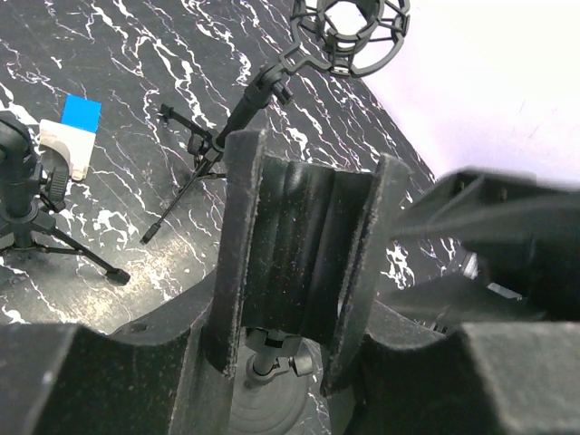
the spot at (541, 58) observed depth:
56.5cm
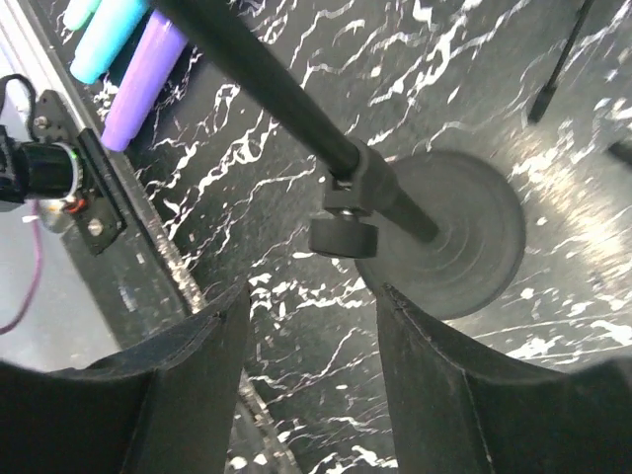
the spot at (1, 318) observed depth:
57.8cm
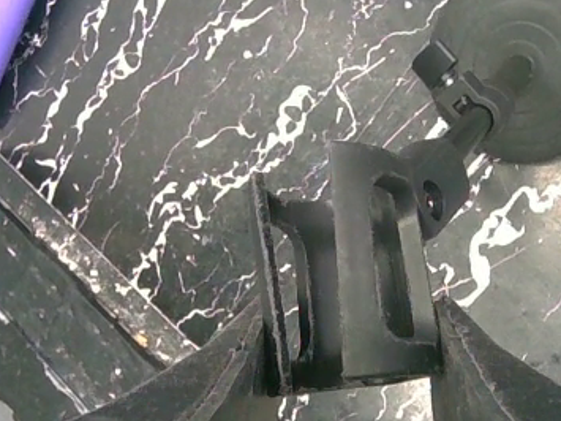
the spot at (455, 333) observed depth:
11.2cm
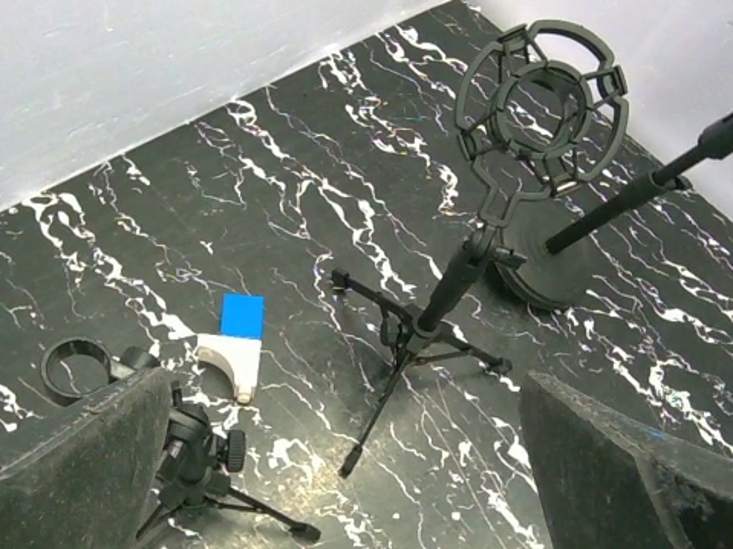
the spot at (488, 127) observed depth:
34.8cm
